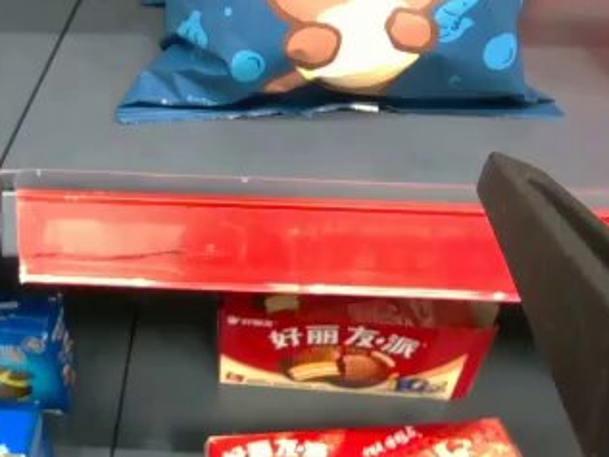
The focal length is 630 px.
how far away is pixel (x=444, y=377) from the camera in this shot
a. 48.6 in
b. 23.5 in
b. 23.5 in
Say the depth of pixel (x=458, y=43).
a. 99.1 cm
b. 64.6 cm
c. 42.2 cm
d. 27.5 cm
d. 27.5 cm
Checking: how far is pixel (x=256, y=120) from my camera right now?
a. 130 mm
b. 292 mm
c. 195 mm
b. 292 mm
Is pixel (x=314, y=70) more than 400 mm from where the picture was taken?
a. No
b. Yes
a. No
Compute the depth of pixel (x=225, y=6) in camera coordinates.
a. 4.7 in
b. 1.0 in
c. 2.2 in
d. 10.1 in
d. 10.1 in
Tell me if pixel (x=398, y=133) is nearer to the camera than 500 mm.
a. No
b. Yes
b. Yes
